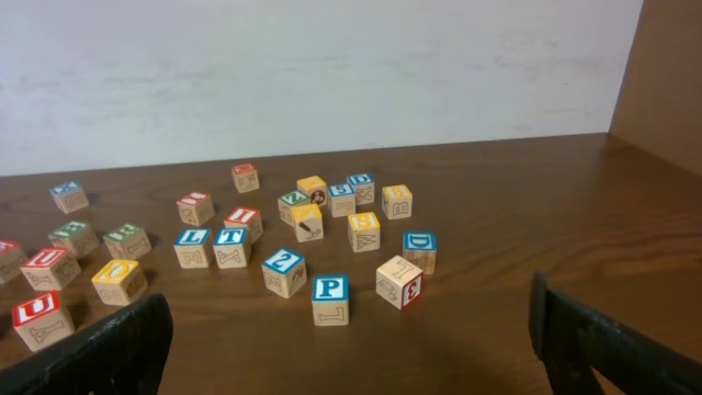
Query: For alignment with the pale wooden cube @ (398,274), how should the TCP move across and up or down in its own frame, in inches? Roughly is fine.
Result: 2 in to the right; 5 in down
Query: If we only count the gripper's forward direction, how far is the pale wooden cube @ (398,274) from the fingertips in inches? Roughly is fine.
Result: ~7 in
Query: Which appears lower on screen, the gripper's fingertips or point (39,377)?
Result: point (39,377)
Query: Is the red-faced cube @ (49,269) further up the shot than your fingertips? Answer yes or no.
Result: yes
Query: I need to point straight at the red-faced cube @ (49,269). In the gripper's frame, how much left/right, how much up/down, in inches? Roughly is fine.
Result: 11 in to the left; 5 in down
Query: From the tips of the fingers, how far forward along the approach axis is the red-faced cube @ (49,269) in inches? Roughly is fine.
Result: ~8 in
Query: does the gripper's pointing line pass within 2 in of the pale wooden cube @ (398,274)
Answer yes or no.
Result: no
